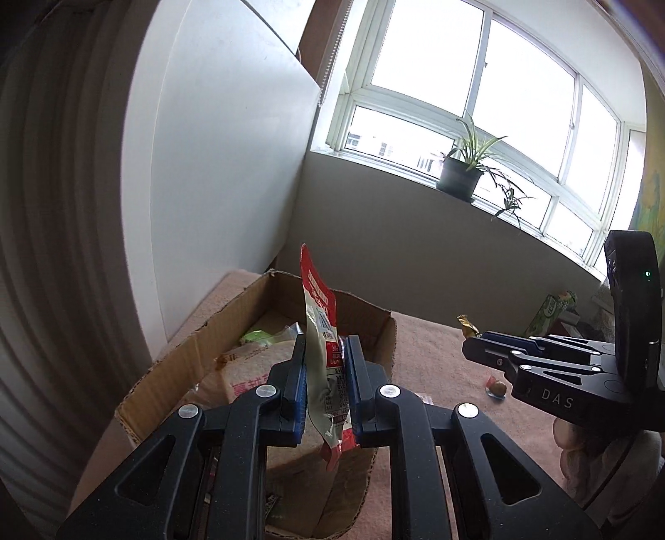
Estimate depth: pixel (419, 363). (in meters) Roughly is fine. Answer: Somewhere near 0.32 m.
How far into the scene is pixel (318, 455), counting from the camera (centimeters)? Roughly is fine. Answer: Roughly 14 cm from the viewpoint.
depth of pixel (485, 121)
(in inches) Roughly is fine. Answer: 45 in from the camera.
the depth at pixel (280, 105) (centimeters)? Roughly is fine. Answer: The depth is 38 cm.
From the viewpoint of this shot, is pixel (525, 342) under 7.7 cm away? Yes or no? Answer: no
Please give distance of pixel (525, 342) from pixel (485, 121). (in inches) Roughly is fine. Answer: Approximately 65 in.
